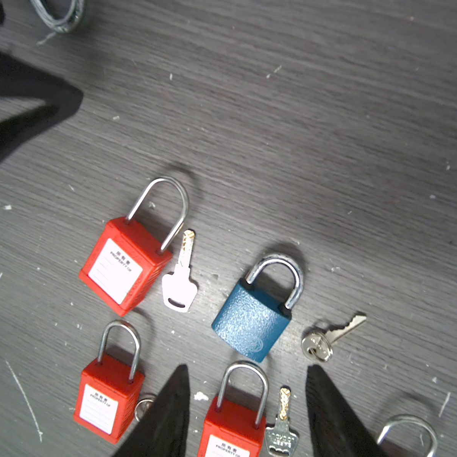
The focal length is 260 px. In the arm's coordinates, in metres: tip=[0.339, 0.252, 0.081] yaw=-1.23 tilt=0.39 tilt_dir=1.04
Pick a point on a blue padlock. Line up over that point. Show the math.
Blue padlock: pixel (252, 319)
Going straight down, the gripper lands at: (273, 308)
Gap right in the picture ~ -0.012 m
Gap up in the picture ~ -0.007 m
Picture right, in the arm's axes = (cos(yaw), sin(yaw)) = (cos(-1.23), sin(-1.23)) = (0.334, -0.942)
Picture up, in the arm's axes = (-sin(yaw), cos(yaw)) = (0.942, 0.334)
Move = gap right * picture right + gap up * picture up = -0.012 * (0.334, -0.942) + (-0.007) * (0.942, 0.334) = (-0.011, 0.009) m
Goal = tip + move = (0.339, 0.252) + (-0.011, 0.009) = (0.328, 0.261) m
Distance to move = sqrt((-0.011)**2 + 0.009**2) = 0.014 m
Already lined up (within 0.02 m)? 0.014 < 0.02, so yes
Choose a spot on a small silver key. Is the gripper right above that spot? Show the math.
Small silver key: pixel (318, 341)
Going straight down, the gripper lands at: (273, 308)
Gap right in the picture ~ 0.026 m
Gap up in the picture ~ -0.023 m
Picture right, in the arm's axes = (cos(yaw), sin(yaw)) = (cos(-1.23), sin(-1.23)) = (0.334, -0.942)
Picture up, in the arm's axes = (-sin(yaw), cos(yaw)) = (0.942, 0.334)
Move = gap right * picture right + gap up * picture up = 0.026 * (0.334, -0.942) + (-0.023) * (0.942, 0.334) = (-0.013, -0.032) m
Goal = tip + move = (0.339, 0.252) + (-0.013, -0.032) = (0.326, 0.220) m
Distance to move = sqrt((-0.013)**2 + (-0.032)**2) = 0.035 m
Lined up (within 0.02 m)? 0.035 >= 0.02, so no
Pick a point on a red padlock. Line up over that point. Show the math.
Red padlock: pixel (125, 264)
Going straight down, the gripper lands at: (273, 308)
Gap right in the picture ~ -0.087 m
Gap up in the picture ~ 0.021 m
Picture right, in the arm's axes = (cos(yaw), sin(yaw)) = (cos(-1.23), sin(-1.23)) = (0.334, -0.942)
Picture up, in the arm's axes = (-sin(yaw), cos(yaw)) = (0.942, 0.334)
Move = gap right * picture right + gap up * picture up = -0.087 * (0.334, -0.942) + 0.021 * (0.942, 0.334) = (-0.009, 0.089) m
Goal = tip + move = (0.339, 0.252) + (-0.009, 0.089) = (0.330, 0.341) m
Distance to move = sqrt((-0.009)**2 + 0.089**2) = 0.089 m
Already lined up (within 0.02 m)? 0.089 >= 0.02, so no
